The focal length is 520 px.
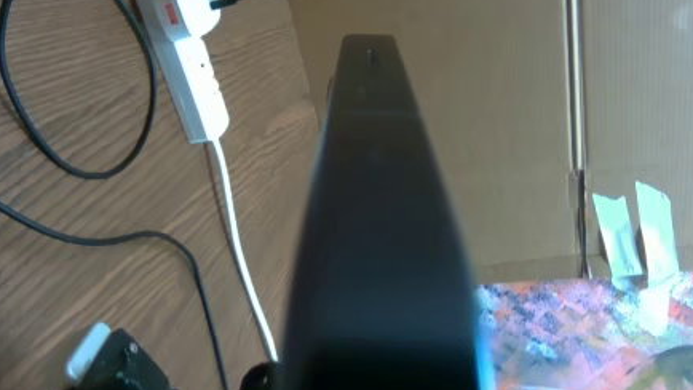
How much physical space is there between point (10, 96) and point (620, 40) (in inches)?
32.59

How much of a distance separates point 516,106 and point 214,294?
23.98 inches

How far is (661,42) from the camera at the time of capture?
81.3 cm

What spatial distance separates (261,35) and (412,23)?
0.267 metres

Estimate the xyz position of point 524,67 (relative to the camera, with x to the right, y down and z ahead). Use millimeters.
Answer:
(290, -207, 866)

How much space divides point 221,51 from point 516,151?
548 millimetres

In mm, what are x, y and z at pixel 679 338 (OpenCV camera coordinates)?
(649, 280, 1018)

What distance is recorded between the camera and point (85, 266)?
1.215 ft

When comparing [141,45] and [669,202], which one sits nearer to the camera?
[141,45]

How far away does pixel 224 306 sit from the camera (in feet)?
1.809

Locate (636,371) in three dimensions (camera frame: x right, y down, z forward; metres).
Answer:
(0.596, 0.364, 1.068)

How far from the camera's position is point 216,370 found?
1.707 ft

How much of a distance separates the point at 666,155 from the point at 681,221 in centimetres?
12.9

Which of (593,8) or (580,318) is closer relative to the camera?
(593,8)

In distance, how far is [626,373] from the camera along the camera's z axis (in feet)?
3.524

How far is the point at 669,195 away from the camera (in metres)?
0.905

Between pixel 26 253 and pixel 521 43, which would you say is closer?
pixel 26 253

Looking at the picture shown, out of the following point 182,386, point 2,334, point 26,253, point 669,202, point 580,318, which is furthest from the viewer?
point 580,318

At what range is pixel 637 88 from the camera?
84.6 centimetres

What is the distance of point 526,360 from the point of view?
1107 millimetres

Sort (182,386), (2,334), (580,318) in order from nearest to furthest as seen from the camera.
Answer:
(2,334), (182,386), (580,318)

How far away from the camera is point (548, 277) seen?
1014 millimetres

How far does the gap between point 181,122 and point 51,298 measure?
0.765ft
